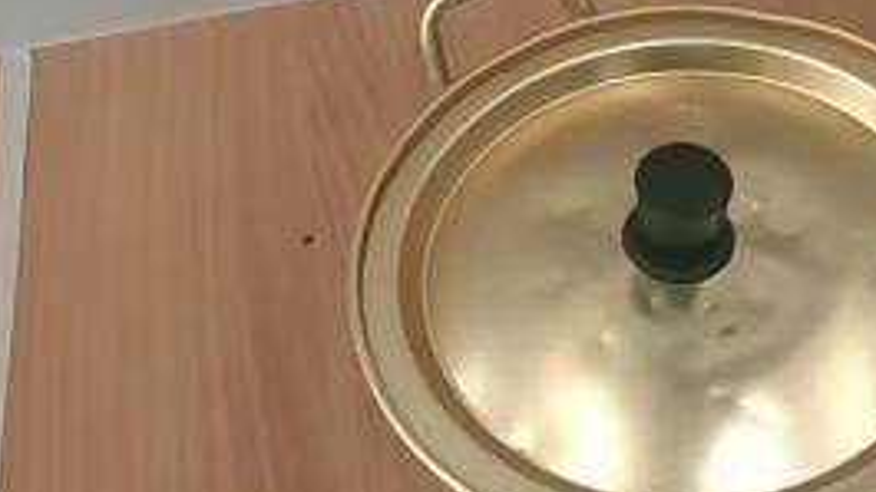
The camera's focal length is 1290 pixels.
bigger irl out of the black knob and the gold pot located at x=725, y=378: the gold pot
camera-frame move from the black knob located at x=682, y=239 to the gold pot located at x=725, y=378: 10 millimetres to the right, 32 millimetres down and 3 millimetres back
